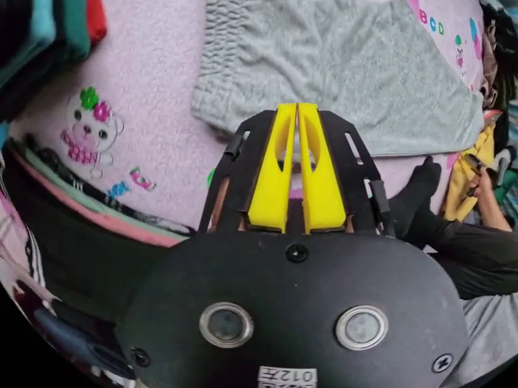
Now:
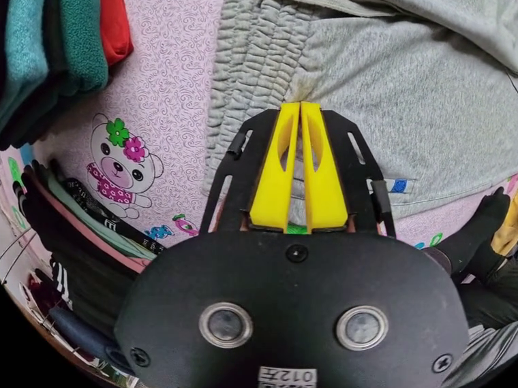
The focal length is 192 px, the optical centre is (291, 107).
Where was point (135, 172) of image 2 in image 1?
[101, 132]
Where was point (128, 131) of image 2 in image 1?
[98, 97]
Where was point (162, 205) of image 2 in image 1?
[121, 160]
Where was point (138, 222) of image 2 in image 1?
[101, 182]
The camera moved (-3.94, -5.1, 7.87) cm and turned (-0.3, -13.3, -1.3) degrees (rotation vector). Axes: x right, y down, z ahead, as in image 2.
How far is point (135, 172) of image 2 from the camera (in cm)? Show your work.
In image 1: (101, 132)
Lens distortion: too large to triangulate
Estimated depth ≈ 18.5 cm
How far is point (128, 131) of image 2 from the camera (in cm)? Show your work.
In image 1: (98, 97)
Lens distortion: too large to triangulate
Estimated depth ≈ 18.0 cm
